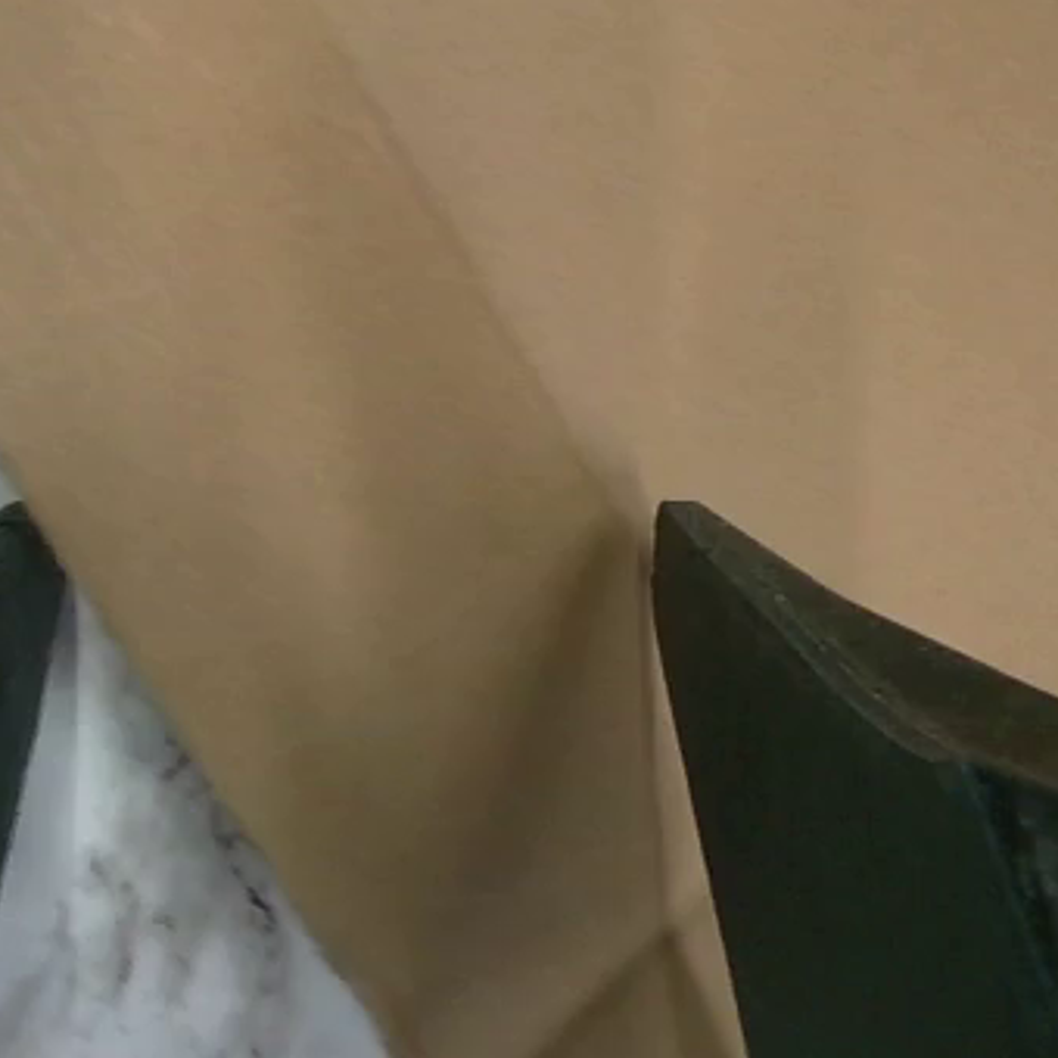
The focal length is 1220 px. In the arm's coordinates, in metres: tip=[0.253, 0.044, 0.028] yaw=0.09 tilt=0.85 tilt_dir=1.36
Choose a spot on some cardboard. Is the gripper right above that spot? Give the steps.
Cardboard: pixel (434, 91)
Going straight down, the gripper lands at: (350, 533)
Error right in the picture ~ 0.013 m
Error up in the picture ~ 0.055 m
Picture right, in the arm's axes = (cos(yaw), sin(yaw)) = (cos(0.09), sin(0.09)) = (0.996, 0.090)
Picture up, in the arm's axes = (-sin(yaw), cos(yaw)) = (-0.090, 0.996)
Move = error right * picture right + error up * picture up = 0.013 * (0.996, 0.090) + 0.055 * (-0.090, 0.996) = (0.008, 0.056) m
New position = tip + move = (0.253, 0.044) + (0.008, 0.056) = (0.261, 0.100) m
Length of the move = sqrt(0.008**2 + 0.056**2) = 0.057 m
Lined up (within 0.02 m)? 0.057 >= 0.02, so no
